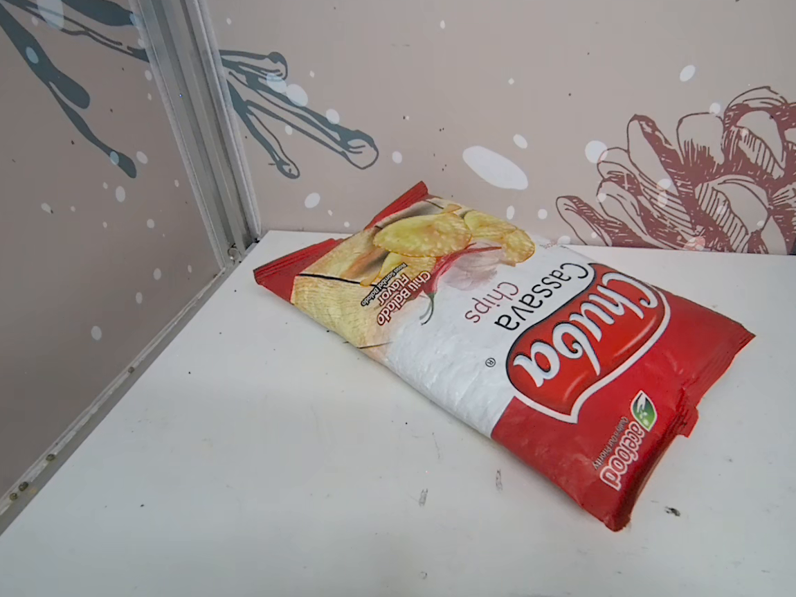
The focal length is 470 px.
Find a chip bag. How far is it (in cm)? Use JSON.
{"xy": [570, 359], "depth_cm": 24.9}
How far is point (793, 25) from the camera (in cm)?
35.1
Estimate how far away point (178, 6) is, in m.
0.383
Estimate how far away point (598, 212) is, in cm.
45.0
